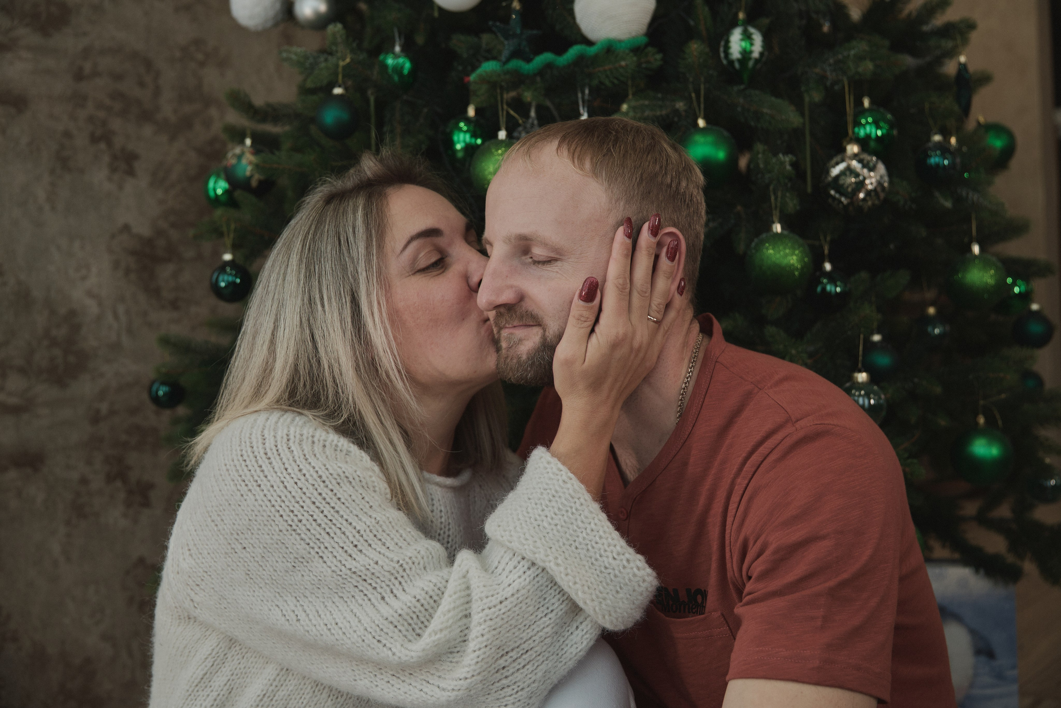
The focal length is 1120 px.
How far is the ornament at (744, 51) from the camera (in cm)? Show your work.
Opposite edges: (742, 11), (744, 83)
True span ≈ 9.7 cm
Span in pixels = √((744 − 742)² + (83 − 11)²) = 72 px
Distance = focal length × true span ÷ span in pixels = 1120 × 9.7 ÷ 72 = 150.9 cm
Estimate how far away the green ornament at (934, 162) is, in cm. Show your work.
Opposite edges: (950, 145), (921, 180)
True span ≈ 6.1 cm
Span in pixels = √((950 − 921)² + (180 − 145)²) = 45 px
Distance = focal length × true span ÷ span in pixels = 1120 × 6.1 ÷ 45 = 151.8 cm
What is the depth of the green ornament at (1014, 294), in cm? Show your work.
Opposite edges: (1021, 278), (1004, 315)
True span ≈ 5.8 cm
Span in pixels = √((1021 − 1004)² + (315 − 278)²) = 41 px
Distance = focal length × true span ÷ span in pixels = 1120 × 5.8 ÷ 41 = 158.4 cm
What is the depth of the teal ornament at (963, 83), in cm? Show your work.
Opposite edges: (961, 55), (967, 118)
True span ≈ 10.0 cm
Span in pixels = √((967 − 961)² + (118 − 55)²) = 63 px
Distance = focal length × true span ÷ span in pixels = 1120 × 10.0 ÷ 63 = 177.8 cm
